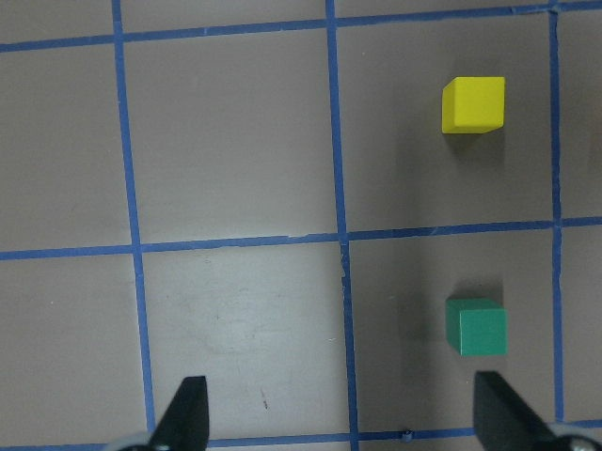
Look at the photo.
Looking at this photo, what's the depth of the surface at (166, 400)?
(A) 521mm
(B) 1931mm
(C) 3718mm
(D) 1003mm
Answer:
(A) 521mm
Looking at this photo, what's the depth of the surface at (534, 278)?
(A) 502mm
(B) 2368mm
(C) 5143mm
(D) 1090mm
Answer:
(A) 502mm
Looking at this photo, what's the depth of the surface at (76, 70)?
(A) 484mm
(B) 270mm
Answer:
(A) 484mm
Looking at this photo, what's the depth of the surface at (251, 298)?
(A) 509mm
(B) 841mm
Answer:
(A) 509mm
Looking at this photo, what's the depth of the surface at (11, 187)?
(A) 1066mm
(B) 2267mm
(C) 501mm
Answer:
(C) 501mm
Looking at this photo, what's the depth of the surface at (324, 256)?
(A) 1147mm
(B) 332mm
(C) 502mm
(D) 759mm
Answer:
(C) 502mm
